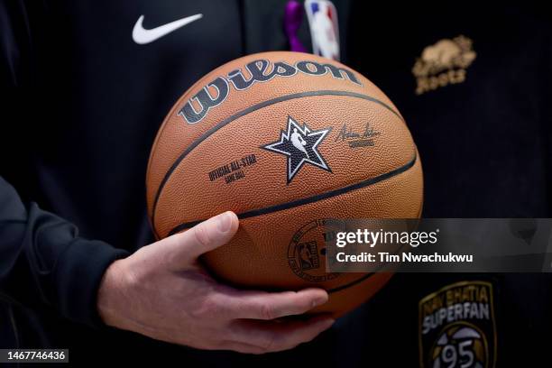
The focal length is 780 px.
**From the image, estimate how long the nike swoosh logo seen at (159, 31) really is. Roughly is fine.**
about 8 cm

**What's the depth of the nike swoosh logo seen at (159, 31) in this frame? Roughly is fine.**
about 82 cm

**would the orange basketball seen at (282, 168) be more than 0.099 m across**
yes

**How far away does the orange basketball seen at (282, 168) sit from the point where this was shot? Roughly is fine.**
about 63 cm

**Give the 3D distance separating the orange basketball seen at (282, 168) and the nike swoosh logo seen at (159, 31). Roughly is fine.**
about 27 cm

